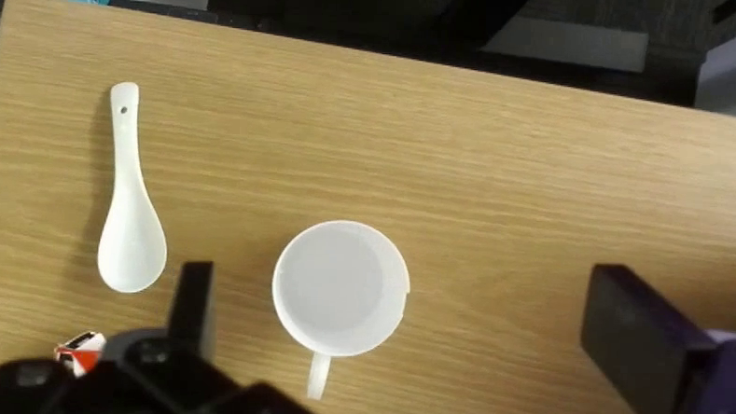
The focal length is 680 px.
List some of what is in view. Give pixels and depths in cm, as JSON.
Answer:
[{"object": "white spoon", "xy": [131, 244], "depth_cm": 41.9}]

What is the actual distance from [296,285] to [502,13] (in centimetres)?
80.9

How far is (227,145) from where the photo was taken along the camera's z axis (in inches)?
17.25

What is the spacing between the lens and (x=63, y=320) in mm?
419

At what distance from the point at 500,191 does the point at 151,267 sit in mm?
229

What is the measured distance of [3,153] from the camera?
42.0cm

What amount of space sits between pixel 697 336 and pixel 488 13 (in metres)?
0.997

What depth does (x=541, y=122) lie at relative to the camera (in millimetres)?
462

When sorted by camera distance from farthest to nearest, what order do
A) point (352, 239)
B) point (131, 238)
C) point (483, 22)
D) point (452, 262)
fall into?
point (483, 22), point (452, 262), point (131, 238), point (352, 239)

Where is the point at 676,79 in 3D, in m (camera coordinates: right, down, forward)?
(0.553, -0.232, 1.329)

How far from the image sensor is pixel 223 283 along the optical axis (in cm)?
43.4

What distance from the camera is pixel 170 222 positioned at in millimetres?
432

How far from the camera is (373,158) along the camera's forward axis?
449 mm

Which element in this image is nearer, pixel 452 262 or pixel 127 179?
pixel 127 179

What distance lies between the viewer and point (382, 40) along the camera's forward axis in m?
1.239

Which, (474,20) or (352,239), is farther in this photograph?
(474,20)

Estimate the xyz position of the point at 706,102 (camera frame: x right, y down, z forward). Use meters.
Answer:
(0.573, -0.180, 1.262)

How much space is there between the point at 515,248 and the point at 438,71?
0.410 feet
